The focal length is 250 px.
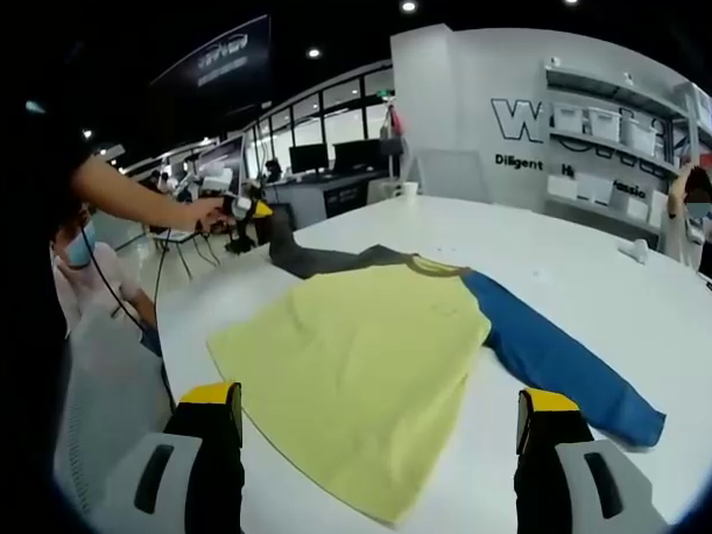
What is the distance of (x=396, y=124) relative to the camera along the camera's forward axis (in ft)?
7.838

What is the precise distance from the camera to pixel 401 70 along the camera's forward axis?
7.060ft

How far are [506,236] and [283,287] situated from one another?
59.1 centimetres

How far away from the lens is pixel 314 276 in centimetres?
49.0

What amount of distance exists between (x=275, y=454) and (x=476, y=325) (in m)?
0.285

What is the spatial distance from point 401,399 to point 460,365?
7.7 centimetres

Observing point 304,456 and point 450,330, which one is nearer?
point 304,456

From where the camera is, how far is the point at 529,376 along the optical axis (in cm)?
21.2

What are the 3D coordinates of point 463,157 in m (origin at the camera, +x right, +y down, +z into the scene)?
(0.605, -0.639, 1.229)

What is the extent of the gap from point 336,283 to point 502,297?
296 mm

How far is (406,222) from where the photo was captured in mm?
771

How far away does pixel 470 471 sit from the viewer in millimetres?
140

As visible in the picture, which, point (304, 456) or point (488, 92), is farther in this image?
point (488, 92)

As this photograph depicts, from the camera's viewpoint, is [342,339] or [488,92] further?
[488,92]

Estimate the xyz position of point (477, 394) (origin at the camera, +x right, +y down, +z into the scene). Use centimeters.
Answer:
(12.8, 13.6, 21.5)

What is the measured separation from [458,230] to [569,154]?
7.214ft

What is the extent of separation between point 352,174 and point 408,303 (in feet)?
7.787

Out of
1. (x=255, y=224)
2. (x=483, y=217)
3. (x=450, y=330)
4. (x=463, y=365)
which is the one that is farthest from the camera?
(x=255, y=224)

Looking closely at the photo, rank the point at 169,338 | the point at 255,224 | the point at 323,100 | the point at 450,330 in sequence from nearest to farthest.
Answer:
the point at 450,330 < the point at 169,338 < the point at 255,224 < the point at 323,100

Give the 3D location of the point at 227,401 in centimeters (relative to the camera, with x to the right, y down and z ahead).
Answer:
(-5.4, 5.4, 8.1)

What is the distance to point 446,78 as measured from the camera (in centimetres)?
191.8

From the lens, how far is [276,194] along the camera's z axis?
2686 mm

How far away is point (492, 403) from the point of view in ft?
0.653
